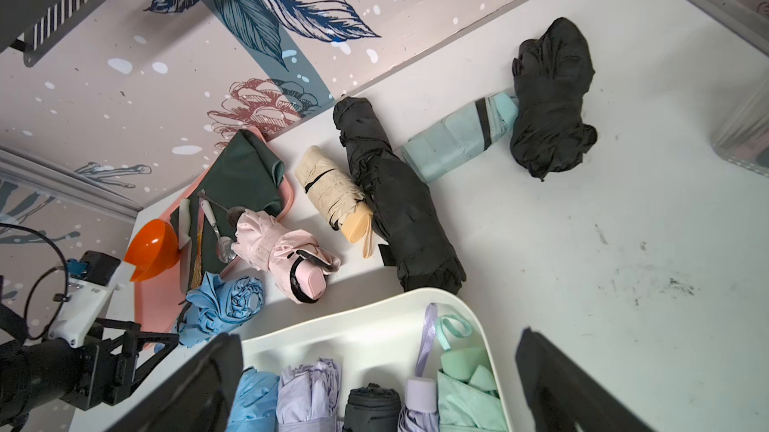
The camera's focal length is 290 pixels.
How much approach distance remains between the fingertips and the pale pink umbrella at (x=274, y=247) in m? Just the number.
=> 0.260
How far ahead of the fingertips, in the direction they point, is the cream umbrella at (x=328, y=187) in m? Just the number.
=> 0.317
How far left or right of the fingertips is the pale pink umbrella at (x=274, y=247) in m?
=> left: 0.144
lateral delta fingertips to the cream umbrella at (x=328, y=187)
(Unit: m)
=> left: 0.074
